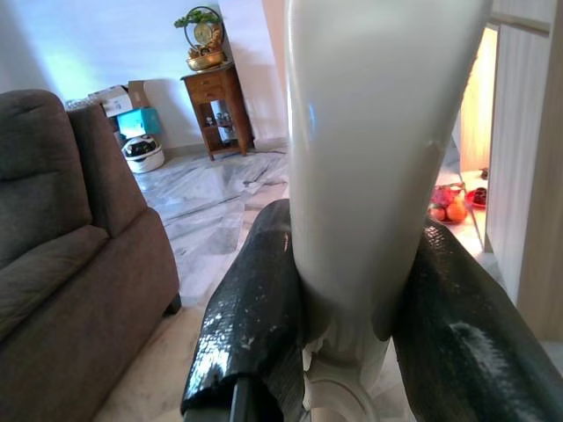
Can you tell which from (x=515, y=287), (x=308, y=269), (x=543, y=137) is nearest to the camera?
(x=308, y=269)

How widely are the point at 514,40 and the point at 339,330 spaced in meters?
1.071

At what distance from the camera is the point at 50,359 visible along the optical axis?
871mm

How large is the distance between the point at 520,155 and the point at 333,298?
987 millimetres

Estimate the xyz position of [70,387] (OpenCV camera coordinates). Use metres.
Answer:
(-0.546, 0.467, 0.918)

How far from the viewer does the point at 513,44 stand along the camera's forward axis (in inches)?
34.83

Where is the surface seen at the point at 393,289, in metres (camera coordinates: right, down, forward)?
(0.020, 0.015, 0.064)

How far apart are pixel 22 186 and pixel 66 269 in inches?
10.04

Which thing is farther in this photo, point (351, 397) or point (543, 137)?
point (543, 137)

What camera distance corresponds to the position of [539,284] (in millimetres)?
910

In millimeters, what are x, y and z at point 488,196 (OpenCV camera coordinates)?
(716, -34, 1239)

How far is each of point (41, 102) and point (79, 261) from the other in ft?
1.433

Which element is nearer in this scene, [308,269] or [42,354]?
[308,269]

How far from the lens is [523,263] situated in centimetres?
89.3

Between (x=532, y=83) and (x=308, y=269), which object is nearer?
(x=308, y=269)

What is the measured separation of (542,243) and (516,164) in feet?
0.659

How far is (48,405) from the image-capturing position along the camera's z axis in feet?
2.843

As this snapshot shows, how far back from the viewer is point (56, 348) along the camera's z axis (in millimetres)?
885

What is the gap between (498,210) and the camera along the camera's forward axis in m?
1.105

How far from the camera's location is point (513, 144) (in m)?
0.911

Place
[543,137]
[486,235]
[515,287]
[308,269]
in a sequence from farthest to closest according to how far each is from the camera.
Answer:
1. [486,235]
2. [515,287]
3. [543,137]
4. [308,269]

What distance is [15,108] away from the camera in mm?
913

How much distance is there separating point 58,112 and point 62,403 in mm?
766
